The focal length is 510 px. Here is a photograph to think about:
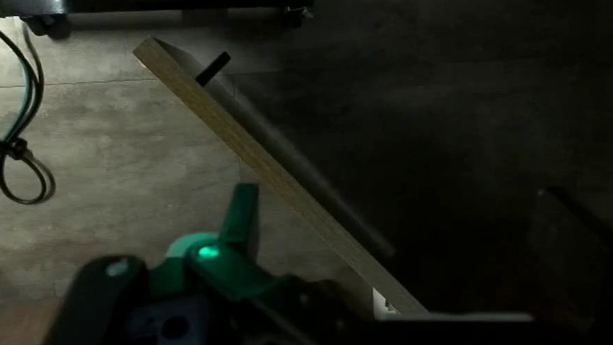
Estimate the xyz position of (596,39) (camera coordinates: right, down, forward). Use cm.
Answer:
(75.2, -34.6, 132.0)

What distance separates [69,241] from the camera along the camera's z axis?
121.2 centimetres

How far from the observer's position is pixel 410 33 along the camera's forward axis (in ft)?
4.05

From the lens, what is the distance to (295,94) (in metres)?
1.22

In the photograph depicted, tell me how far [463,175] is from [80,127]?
3.132ft

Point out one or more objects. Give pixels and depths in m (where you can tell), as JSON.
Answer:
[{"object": "floor", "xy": [128, 126], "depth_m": 1.171}, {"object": "handle", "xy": [212, 69]}]

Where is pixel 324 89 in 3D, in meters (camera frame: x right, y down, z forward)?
(0.043, -0.203, 1.232)

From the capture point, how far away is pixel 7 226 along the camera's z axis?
117.9 centimetres

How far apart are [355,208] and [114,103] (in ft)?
2.10

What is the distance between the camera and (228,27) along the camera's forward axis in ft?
3.80

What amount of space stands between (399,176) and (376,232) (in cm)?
16.0

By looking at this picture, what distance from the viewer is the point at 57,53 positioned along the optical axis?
110.5 centimetres

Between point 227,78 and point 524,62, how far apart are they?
0.76 m

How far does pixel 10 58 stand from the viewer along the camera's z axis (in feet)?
3.58

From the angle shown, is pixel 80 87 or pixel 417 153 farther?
pixel 417 153

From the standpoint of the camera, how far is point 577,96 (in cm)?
135.0

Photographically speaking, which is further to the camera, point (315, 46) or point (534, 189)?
point (534, 189)
